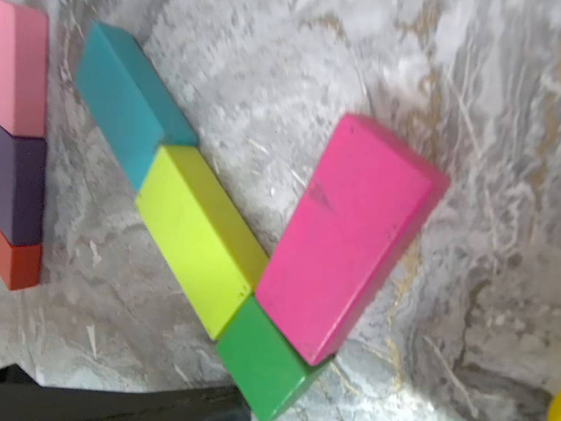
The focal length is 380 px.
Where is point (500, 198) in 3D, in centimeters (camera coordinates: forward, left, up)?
(8.2, -5.2, 0.3)

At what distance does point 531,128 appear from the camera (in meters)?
0.077

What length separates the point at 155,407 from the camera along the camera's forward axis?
134mm

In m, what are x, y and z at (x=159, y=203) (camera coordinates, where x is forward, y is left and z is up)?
(0.151, 0.042, 0.002)

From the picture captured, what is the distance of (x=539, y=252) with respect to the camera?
0.253 ft

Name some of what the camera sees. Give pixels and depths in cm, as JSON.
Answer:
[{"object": "pink brick", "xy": [19, 64], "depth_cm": 23.1}, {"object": "teal brick", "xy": [127, 100], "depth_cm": 15.9}, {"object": "red cube", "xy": [17, 264], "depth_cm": 26.9}, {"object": "magenta brick", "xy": [346, 235], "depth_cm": 9.6}]

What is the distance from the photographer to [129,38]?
17.4 centimetres

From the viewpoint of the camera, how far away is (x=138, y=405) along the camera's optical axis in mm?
134

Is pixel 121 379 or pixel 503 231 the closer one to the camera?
pixel 503 231

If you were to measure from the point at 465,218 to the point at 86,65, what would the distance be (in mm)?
160

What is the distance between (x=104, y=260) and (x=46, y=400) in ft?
0.305

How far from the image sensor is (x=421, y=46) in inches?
3.69

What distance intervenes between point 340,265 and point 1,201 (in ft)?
0.788

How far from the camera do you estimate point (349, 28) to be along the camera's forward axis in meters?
0.108

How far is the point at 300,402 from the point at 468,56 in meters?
0.115

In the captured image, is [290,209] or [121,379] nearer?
[290,209]

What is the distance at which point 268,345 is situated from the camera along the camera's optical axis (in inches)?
4.69

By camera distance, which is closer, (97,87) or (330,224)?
(330,224)
